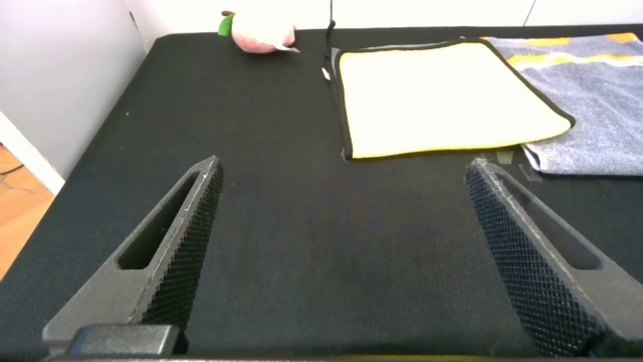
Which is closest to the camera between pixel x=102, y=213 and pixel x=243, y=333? Pixel x=243, y=333.
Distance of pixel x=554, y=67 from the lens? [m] 0.54 metres.
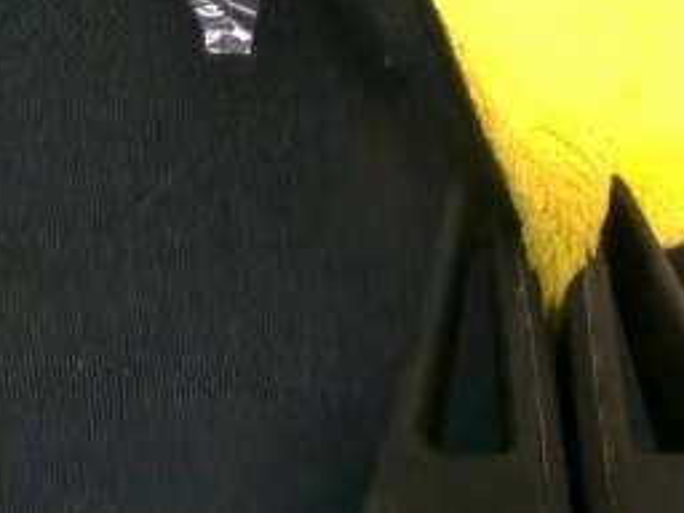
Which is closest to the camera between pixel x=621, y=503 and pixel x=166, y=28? Pixel x=621, y=503.
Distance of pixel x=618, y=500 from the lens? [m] 0.07 metres.
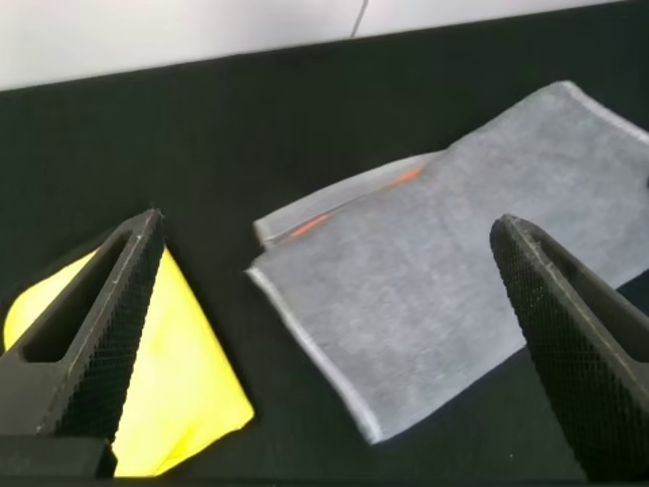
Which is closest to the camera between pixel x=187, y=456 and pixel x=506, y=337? Pixel x=187, y=456.
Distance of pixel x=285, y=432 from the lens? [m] 0.31 metres.
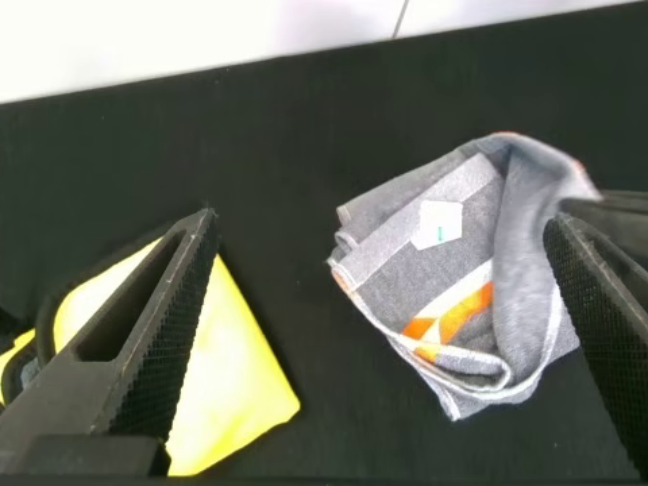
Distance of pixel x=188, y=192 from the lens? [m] 0.36 metres.
